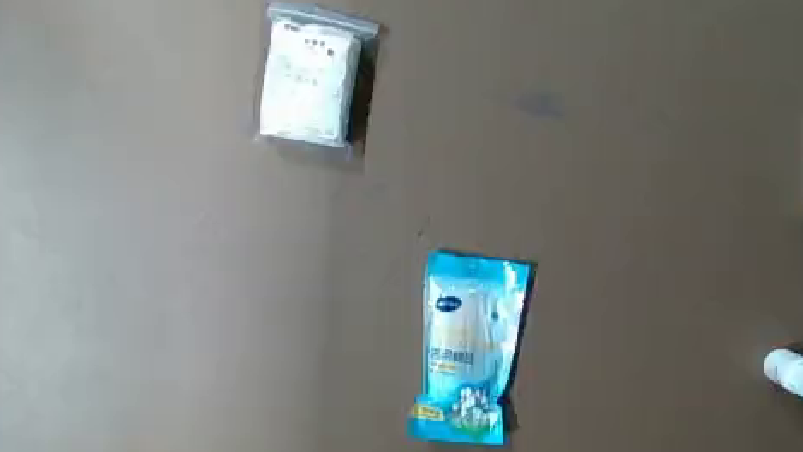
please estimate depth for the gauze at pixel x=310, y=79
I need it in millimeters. The z-distance from the camera to the gauze at pixel x=310, y=79 is 548 millimeters.
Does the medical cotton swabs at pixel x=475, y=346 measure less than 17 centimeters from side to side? yes
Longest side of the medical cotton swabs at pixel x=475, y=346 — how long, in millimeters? From one end to the other, the medical cotton swabs at pixel x=475, y=346 is roughly 175 millimeters.
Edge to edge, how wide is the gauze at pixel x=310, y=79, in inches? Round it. The width of the gauze at pixel x=310, y=79 is 4 inches.
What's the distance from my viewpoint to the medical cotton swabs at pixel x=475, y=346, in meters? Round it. In this image, the depth of the medical cotton swabs at pixel x=475, y=346 is roughly 0.61 meters.
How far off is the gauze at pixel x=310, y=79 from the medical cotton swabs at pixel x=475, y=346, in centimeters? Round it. distance from the medical cotton swabs at pixel x=475, y=346 to the gauze at pixel x=310, y=79 is roughly 27 centimeters
